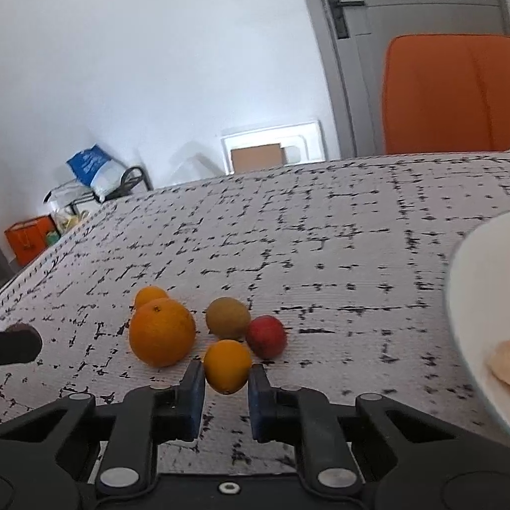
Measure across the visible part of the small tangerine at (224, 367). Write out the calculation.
Actual size: about 2.0 cm
Opposite edges: (217, 392), (234, 340)
Apparent size = sqrt((234 - 217)^2 + (392 - 340)^2) = 55 px
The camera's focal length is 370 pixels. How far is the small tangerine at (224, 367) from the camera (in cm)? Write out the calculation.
Depth = focal length * actual size / apparent size = 370 * 2.0 / 55 = 13.5 cm
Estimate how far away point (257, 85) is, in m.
1.499
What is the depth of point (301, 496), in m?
0.053
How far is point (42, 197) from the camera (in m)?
2.205
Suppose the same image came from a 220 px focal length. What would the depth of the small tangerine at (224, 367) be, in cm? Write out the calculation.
Depth = focal length * actual size / apparent size = 220 * 2.0 / 55 = 8.0 cm
